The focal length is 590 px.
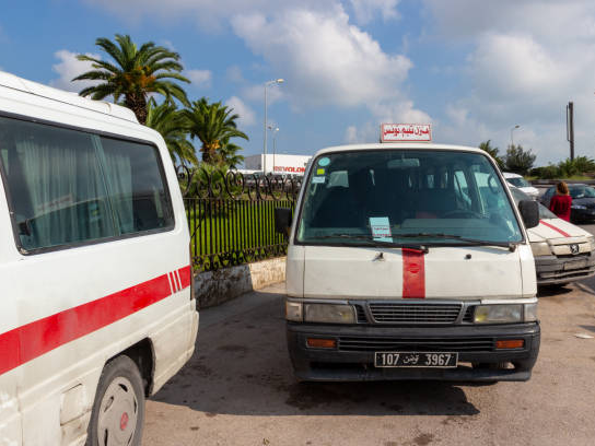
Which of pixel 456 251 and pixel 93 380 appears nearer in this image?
pixel 93 380

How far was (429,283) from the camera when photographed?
4161mm

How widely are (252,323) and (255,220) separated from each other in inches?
117

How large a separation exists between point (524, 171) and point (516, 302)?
69268mm

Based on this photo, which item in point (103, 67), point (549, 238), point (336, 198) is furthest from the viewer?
point (103, 67)

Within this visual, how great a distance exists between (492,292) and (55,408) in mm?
2936

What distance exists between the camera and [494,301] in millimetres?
4180

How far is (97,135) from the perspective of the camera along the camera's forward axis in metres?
3.39

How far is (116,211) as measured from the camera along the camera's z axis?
11.4ft

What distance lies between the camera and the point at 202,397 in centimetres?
478

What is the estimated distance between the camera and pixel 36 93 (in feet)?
9.43

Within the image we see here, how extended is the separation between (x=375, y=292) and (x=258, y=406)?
1308 millimetres

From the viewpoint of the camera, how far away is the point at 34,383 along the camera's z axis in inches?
97.2

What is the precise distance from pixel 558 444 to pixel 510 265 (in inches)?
48.2

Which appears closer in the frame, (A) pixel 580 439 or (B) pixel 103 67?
(A) pixel 580 439

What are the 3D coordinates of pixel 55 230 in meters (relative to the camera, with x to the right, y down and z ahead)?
(-1.15, 0.03, 2.81)

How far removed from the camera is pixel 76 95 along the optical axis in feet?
11.0

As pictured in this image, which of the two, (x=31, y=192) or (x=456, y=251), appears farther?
(x=456, y=251)

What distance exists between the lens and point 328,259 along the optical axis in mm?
4274

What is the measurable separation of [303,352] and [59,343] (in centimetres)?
197

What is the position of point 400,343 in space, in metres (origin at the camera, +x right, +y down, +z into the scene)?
(0.73, 0.85, 4.13)

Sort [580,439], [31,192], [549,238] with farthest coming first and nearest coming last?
[549,238] → [580,439] → [31,192]

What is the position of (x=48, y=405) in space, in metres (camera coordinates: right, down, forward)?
(-1.08, 0.79, 2.57)
